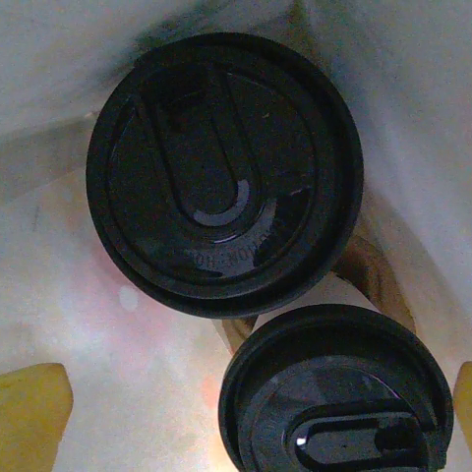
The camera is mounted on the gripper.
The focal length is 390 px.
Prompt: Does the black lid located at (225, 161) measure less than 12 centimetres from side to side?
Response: yes

